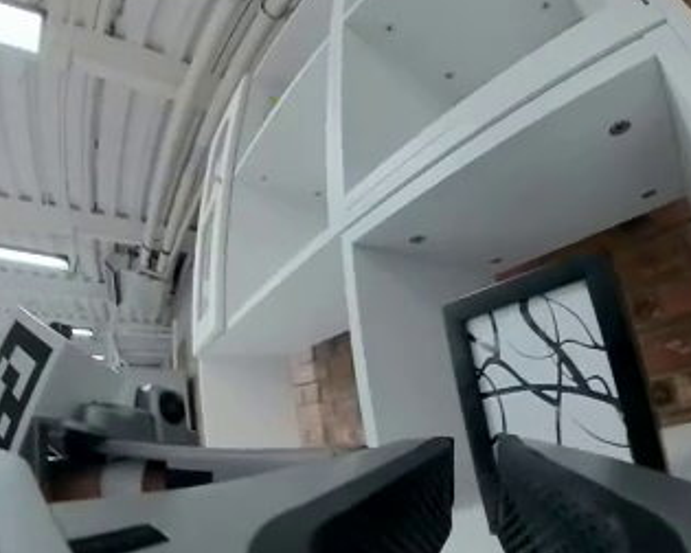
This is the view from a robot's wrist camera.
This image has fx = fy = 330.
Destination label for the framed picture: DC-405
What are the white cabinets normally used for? Storing things
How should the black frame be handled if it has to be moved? Grip it firmly by its edge and move it slowly so that it doesn't tip or get scratched.
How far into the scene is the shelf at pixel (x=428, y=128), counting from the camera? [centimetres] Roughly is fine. 22 cm.
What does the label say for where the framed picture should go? DC-405
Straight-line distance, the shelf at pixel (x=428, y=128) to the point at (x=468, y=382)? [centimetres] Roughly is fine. 18 cm.
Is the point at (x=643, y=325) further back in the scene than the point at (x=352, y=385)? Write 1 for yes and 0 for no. 0
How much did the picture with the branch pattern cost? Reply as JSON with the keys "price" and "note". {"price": null, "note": "The photo doesn't show what it cost."}
